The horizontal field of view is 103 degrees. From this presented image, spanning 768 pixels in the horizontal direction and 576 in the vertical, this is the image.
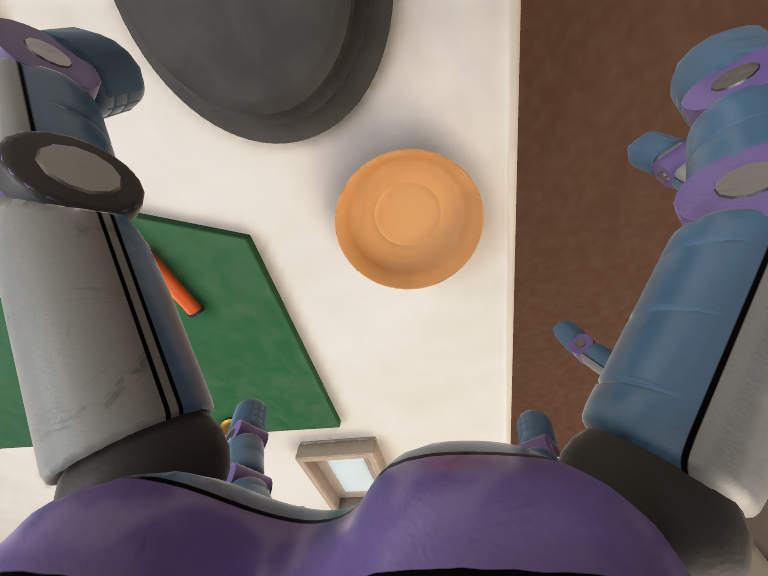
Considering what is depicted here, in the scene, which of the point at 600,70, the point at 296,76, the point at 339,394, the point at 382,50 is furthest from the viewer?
the point at 600,70

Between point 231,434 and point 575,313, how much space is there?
5.078ft

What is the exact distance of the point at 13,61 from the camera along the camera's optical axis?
6.8 centimetres

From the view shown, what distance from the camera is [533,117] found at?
97.1 centimetres

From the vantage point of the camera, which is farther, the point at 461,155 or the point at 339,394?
the point at 339,394

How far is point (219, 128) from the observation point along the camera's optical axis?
375 mm

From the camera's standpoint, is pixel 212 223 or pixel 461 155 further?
pixel 212 223

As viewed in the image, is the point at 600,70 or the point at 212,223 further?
the point at 600,70

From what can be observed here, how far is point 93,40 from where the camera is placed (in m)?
0.089

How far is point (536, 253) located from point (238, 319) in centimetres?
113.8

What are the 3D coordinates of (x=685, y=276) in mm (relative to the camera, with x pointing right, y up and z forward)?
(54, 2, 54)

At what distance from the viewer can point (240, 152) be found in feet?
1.277

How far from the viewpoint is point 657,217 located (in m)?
1.130

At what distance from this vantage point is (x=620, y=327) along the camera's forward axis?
1425mm

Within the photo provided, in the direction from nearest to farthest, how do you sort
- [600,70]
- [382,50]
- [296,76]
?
[296,76] → [382,50] → [600,70]

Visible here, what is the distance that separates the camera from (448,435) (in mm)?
722

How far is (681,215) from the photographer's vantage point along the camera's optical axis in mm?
63

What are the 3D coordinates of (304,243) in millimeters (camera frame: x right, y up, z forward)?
(-119, 67, 457)

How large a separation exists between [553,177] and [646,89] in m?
0.324

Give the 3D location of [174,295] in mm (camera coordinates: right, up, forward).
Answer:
(-324, -12, 472)

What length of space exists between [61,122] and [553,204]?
1.291 m

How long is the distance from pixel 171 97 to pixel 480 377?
645 mm

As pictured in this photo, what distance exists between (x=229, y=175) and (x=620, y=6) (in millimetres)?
1115
